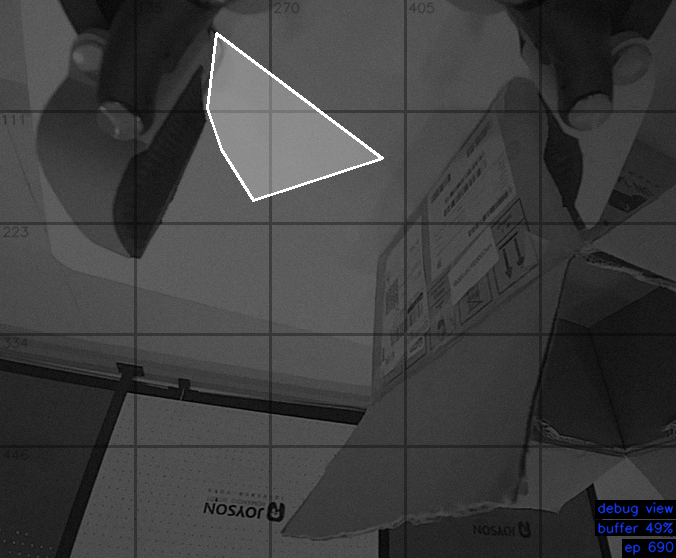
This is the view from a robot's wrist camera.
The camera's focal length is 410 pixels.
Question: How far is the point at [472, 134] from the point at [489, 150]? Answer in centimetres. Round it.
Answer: 4 cm

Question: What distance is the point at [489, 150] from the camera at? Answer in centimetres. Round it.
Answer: 28 cm

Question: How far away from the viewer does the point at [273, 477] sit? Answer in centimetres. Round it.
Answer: 220 cm

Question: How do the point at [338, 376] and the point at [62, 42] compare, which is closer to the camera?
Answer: The point at [62, 42]

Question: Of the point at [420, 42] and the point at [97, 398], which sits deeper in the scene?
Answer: The point at [97, 398]

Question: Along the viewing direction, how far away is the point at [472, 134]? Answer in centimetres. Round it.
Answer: 32 cm

